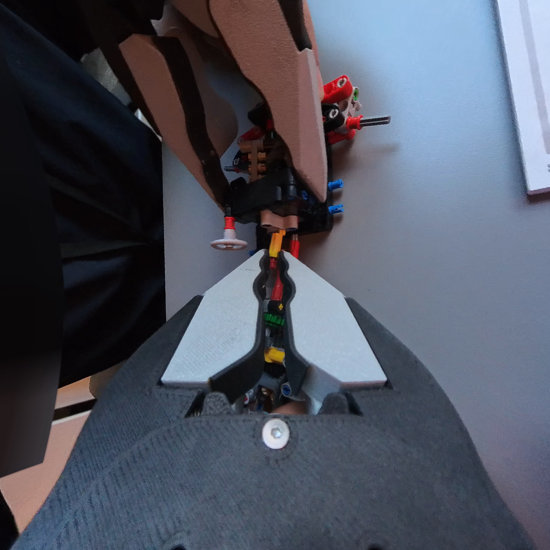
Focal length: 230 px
**If you measured from the camera, would pixel x=362, y=362 or pixel x=500, y=62 be closer?
A) pixel x=362, y=362 B) pixel x=500, y=62**
A

**What distance separates the tan connector located at x=278, y=221 from the yellow pin located at x=276, y=242?
A) 28 mm B) 13 mm**
B

**Work out how far the tan connector located at x=278, y=221 is from the camera's viewpoint.
A) 247 mm B) 141 mm**
B

**Judging by depth only, is pixel x=255, y=347 nearer to the viewer than the yellow pin located at x=276, y=242?
A) No B) Yes**
B

